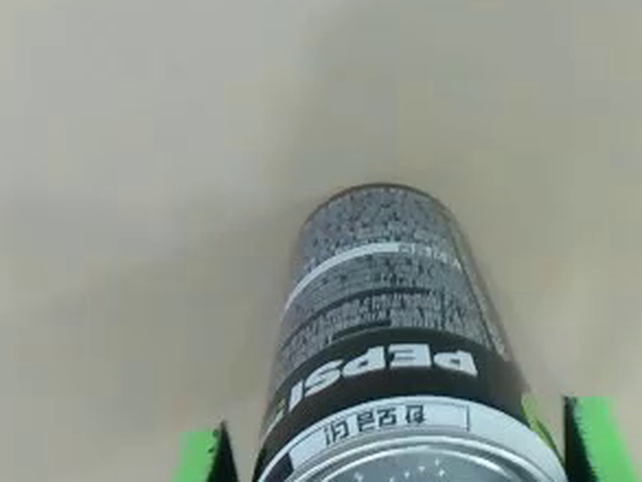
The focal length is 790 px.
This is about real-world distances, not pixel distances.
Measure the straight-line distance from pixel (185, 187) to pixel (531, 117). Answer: Somewhere around 10.9 cm.
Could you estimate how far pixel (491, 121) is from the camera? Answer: I'd say 23.3 cm.
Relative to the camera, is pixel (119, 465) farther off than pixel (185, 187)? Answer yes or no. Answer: yes
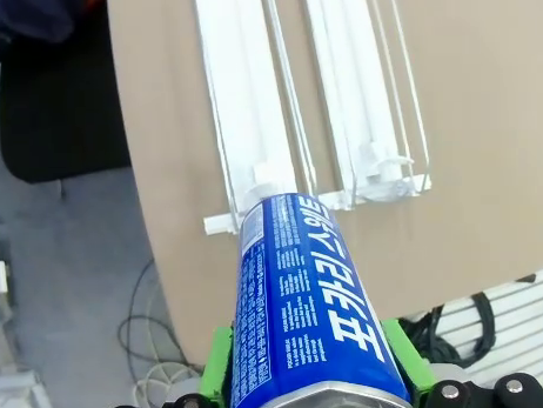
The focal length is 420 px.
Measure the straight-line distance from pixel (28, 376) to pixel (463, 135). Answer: Somewhere around 162.0 cm.
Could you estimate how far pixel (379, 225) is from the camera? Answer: I'd say 45.3 cm.
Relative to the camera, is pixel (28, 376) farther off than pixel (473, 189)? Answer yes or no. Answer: yes
